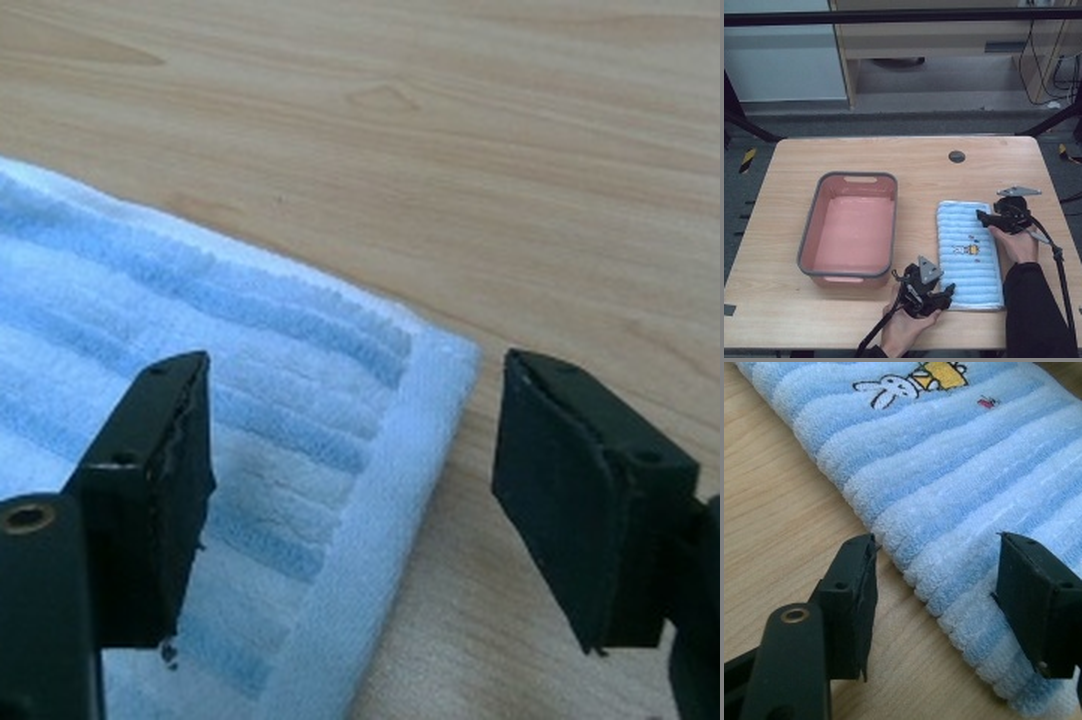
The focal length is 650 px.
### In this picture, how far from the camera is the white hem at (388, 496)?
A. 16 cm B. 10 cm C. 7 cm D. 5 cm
B. 10 cm

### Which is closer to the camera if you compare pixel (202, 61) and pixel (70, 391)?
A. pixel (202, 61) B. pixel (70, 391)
B. pixel (70, 391)

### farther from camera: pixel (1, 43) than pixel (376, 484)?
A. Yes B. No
A. Yes

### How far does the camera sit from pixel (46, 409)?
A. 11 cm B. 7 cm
A. 11 cm

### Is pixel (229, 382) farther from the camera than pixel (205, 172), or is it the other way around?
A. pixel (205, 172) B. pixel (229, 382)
A. pixel (205, 172)

